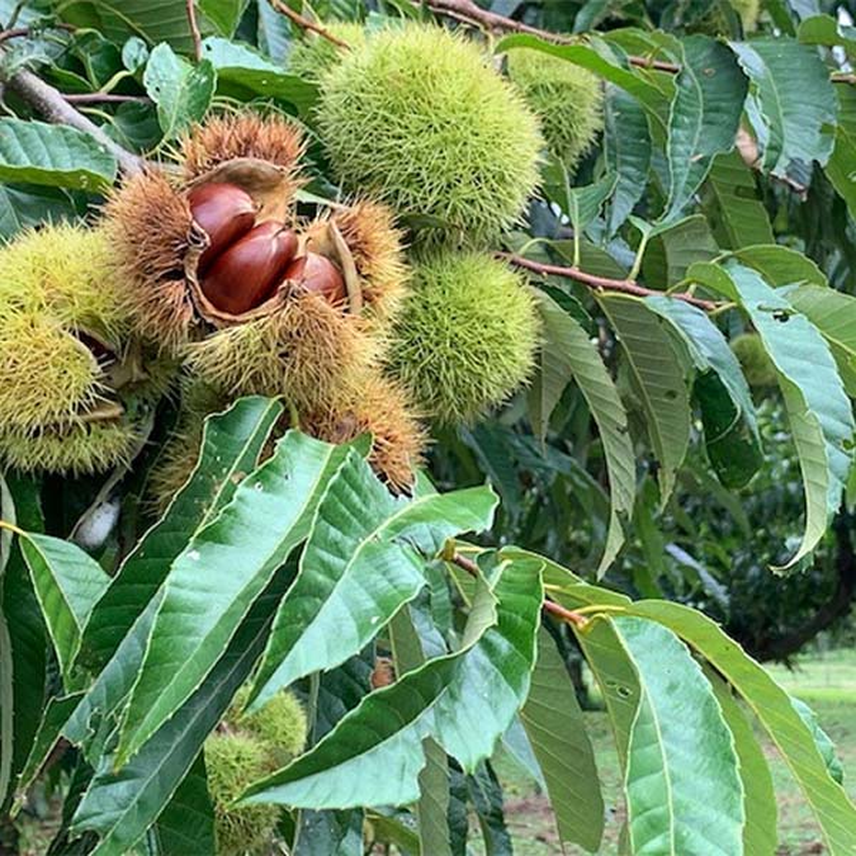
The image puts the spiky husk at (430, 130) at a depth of 63.1cm.
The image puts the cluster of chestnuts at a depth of 56.2cm.
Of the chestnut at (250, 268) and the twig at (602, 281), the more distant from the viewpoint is the twig.
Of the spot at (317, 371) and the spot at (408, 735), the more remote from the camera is the spot at (317, 371).
